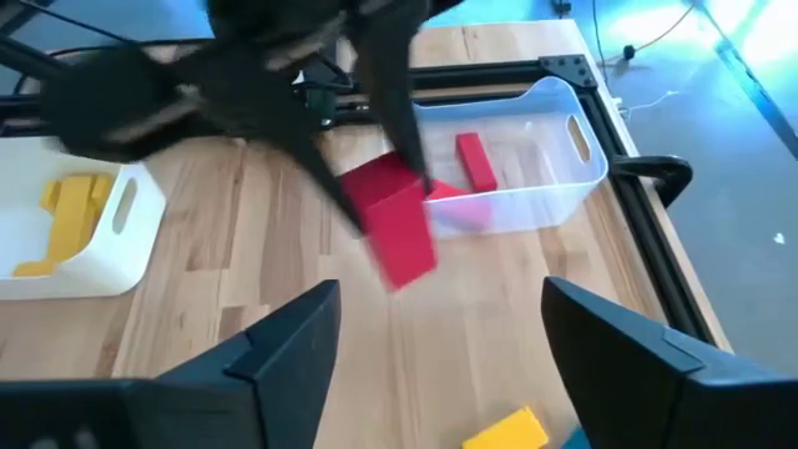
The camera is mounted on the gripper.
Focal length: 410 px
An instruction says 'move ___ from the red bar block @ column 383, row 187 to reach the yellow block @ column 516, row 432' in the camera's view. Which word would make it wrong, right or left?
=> left
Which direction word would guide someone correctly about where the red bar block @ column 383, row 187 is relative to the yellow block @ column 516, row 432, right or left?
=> left
